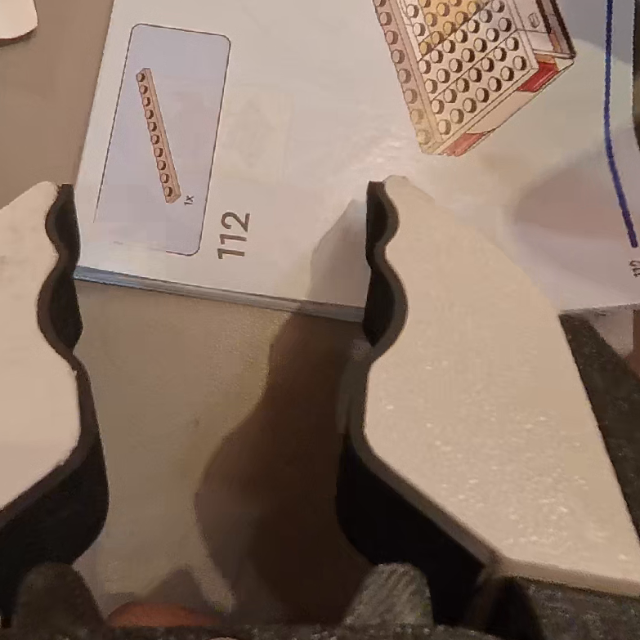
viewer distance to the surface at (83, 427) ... 73 millimetres
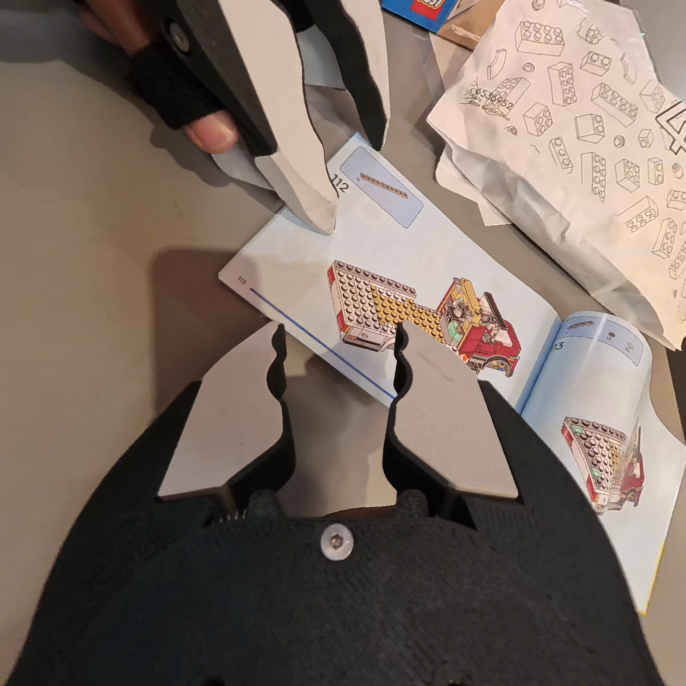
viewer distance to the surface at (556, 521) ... 56 millimetres
